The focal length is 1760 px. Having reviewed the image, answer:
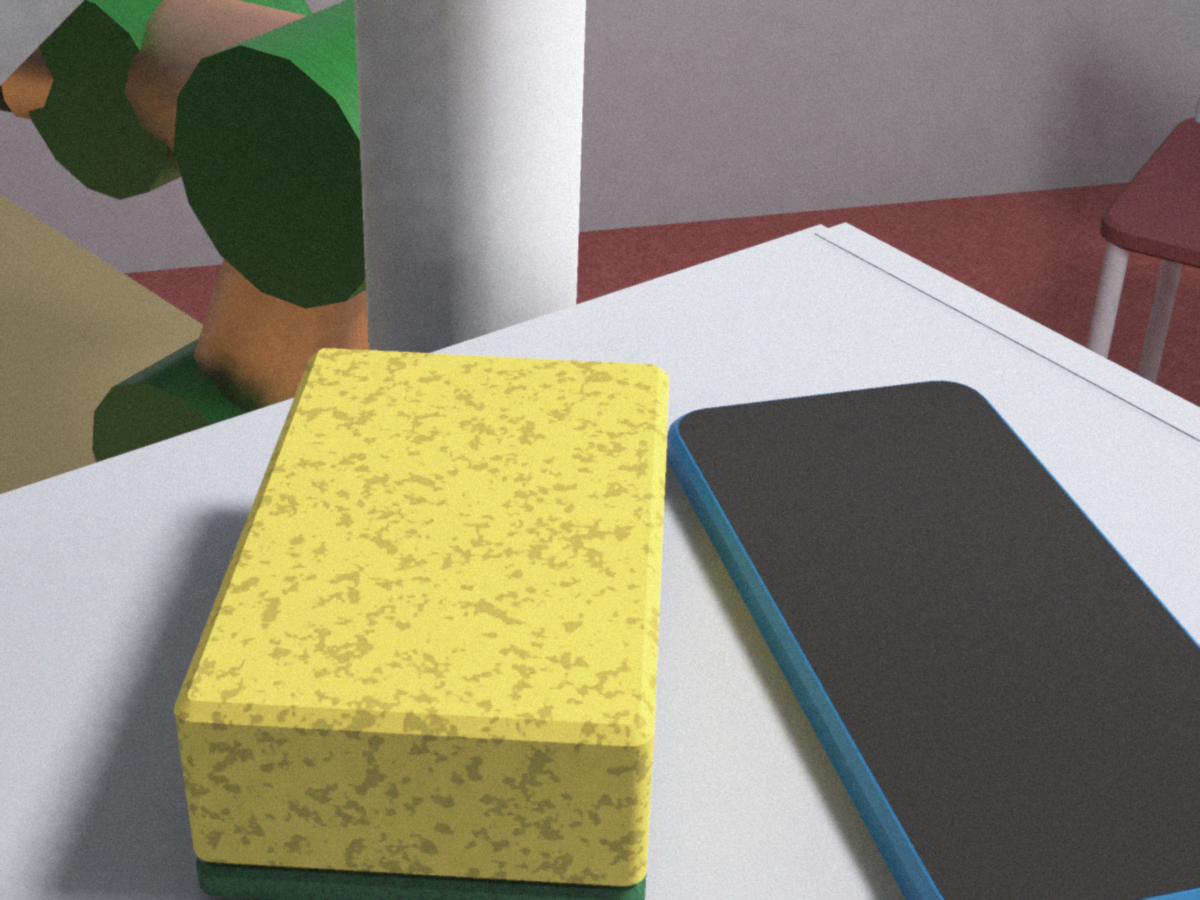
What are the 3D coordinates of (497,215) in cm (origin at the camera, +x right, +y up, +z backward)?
(-2.4, 5.5, -41.0)

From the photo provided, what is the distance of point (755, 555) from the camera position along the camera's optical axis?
0.314 m

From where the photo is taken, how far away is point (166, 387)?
27.96 inches

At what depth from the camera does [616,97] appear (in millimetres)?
2979

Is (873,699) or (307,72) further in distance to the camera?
(307,72)

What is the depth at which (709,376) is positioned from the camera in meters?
0.383

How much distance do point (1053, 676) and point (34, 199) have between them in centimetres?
275.1

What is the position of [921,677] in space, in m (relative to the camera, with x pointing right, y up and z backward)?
(0.052, -0.037, -0.287)

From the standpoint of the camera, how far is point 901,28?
9.990ft

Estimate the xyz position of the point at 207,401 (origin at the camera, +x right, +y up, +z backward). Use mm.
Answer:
(-158, 20, -708)

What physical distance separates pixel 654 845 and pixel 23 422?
760 millimetres

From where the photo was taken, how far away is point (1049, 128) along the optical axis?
127.17 inches

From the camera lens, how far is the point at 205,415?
70.3cm

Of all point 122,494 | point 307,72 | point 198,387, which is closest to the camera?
point 122,494

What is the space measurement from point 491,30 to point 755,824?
7.69 inches

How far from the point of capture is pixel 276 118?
1.977 ft

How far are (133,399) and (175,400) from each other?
26 millimetres

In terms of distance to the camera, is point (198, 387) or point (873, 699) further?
point (198, 387)

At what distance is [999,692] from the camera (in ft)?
0.931

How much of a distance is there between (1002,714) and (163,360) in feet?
1.745

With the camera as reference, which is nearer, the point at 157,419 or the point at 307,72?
the point at 307,72

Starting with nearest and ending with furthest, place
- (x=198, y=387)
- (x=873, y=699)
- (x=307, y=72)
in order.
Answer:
(x=873, y=699)
(x=307, y=72)
(x=198, y=387)

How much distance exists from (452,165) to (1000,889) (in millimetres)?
219
